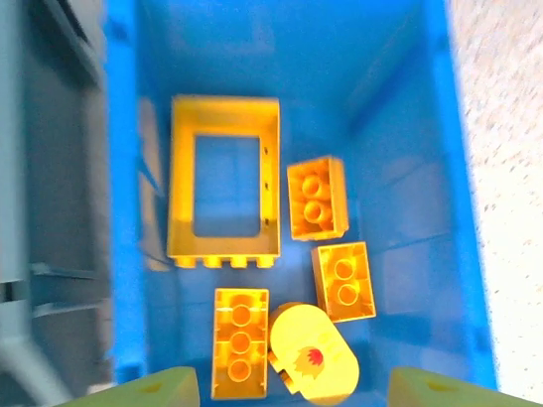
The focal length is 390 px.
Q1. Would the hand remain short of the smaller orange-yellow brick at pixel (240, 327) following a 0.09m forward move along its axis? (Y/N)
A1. Y

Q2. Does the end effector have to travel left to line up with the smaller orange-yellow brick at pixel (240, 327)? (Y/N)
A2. Y

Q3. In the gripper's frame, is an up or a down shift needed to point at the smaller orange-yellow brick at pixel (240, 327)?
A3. down

